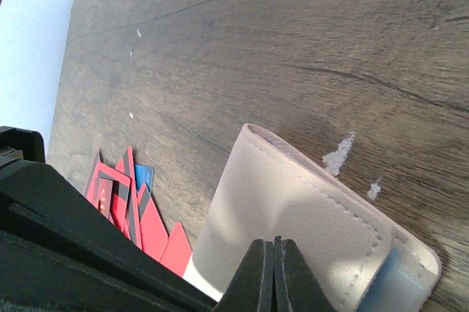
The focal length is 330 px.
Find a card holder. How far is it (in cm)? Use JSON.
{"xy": [376, 274], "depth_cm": 8.6}
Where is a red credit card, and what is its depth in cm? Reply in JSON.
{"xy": [126, 165], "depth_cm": 25.4}
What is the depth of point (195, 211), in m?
0.173
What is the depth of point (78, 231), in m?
0.088
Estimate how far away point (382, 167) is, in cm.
9.6
